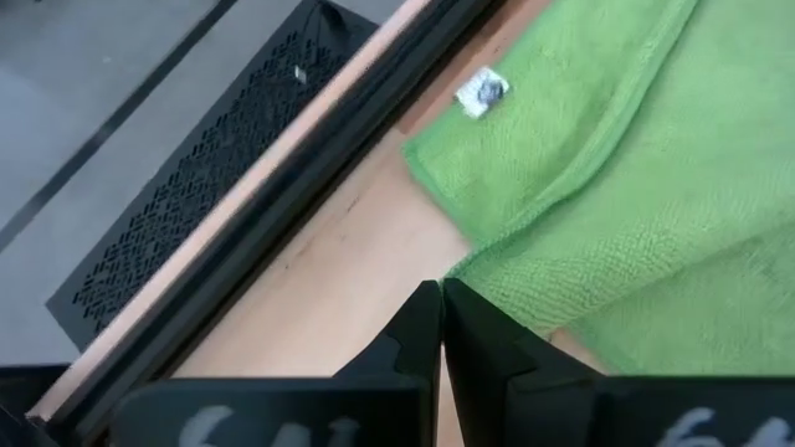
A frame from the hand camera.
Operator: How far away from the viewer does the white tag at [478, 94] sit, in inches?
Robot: 7.1 in
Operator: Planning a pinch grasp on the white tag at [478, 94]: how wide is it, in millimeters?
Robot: 22 mm
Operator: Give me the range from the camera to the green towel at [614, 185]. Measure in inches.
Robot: 6.3 in
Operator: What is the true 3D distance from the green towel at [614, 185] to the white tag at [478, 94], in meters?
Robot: 0.069 m
